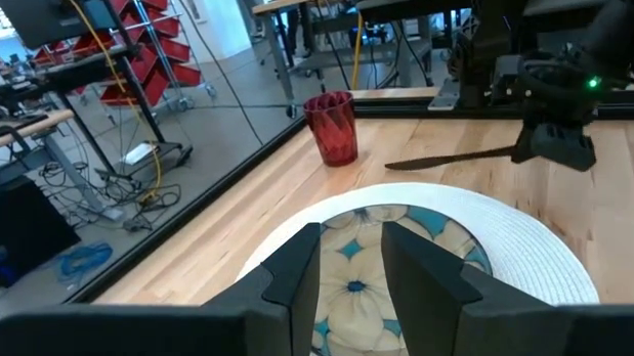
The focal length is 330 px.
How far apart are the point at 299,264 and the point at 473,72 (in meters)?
0.62

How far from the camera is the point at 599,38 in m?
0.30

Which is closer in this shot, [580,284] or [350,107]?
[580,284]

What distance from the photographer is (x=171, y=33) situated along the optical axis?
382.3 cm

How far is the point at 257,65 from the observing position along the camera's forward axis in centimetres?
517.2

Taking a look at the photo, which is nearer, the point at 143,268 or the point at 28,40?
the point at 143,268

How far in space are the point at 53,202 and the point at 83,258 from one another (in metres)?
0.69

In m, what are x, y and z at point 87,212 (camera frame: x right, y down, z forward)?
(-1.761, 0.264, 2.553)

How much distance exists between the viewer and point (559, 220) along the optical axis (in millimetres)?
371

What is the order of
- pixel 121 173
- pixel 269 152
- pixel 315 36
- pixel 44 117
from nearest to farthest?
pixel 269 152 → pixel 44 117 → pixel 121 173 → pixel 315 36

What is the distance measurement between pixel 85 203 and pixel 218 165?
3.389 feet

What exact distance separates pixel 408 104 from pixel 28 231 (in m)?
2.46

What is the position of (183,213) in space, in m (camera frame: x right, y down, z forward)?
(-0.226, 0.060, 0.567)

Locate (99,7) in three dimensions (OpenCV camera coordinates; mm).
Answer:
(-1569, -1233, 2400)

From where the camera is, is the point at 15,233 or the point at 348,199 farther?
the point at 15,233

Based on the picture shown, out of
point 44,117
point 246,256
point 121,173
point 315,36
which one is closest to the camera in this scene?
point 246,256

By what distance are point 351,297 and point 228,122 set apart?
354.0 cm

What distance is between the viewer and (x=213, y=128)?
360.1cm

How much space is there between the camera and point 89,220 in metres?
2.48

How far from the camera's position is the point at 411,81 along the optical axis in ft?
8.15

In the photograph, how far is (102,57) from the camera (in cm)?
252.4

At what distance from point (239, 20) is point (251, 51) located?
1.693ft

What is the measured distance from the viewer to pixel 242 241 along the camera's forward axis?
0.48 m
